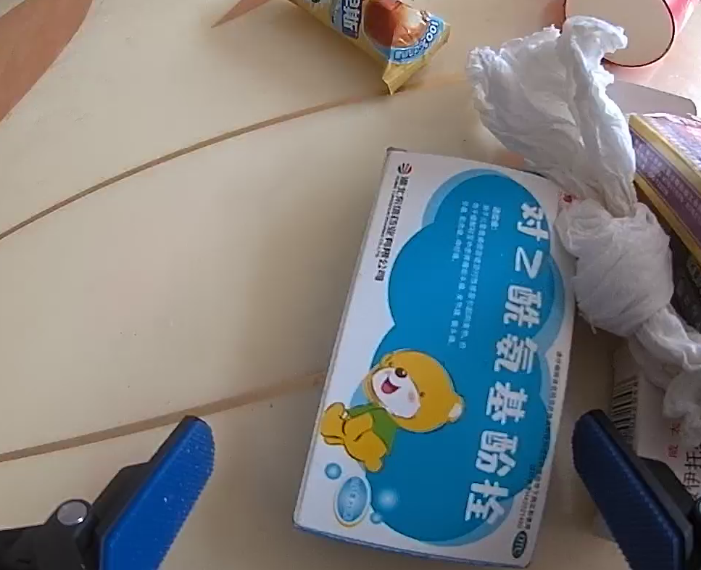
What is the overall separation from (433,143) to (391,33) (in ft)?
0.151

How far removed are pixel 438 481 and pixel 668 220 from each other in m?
0.093

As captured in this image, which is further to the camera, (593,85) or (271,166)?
(271,166)

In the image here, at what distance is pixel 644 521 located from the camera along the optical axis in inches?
2.54

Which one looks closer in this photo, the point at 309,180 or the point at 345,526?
the point at 345,526

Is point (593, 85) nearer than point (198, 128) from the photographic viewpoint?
Yes

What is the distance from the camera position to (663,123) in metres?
0.113

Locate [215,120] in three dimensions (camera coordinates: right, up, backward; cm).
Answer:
(-5.6, 6.7, -16.9)

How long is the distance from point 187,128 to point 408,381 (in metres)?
0.136

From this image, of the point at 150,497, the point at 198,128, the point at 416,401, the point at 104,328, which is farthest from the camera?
the point at 198,128

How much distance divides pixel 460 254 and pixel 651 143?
7.0cm

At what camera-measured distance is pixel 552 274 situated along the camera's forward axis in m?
0.111

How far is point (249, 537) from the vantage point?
117mm

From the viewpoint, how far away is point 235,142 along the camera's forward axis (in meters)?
0.164

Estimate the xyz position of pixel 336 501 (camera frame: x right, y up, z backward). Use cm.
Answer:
(-0.4, -5.2, -9.9)

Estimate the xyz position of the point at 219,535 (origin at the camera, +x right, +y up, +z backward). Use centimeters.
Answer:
(-4.2, -7.6, -11.8)

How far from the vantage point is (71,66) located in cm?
20.0

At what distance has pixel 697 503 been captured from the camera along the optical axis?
0.192ft

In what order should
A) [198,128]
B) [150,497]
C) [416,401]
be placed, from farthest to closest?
[198,128], [416,401], [150,497]

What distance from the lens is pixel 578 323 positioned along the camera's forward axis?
12.8cm

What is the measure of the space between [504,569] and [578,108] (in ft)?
0.441

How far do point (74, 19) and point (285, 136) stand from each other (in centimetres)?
21.6

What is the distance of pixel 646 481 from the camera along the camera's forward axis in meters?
0.069
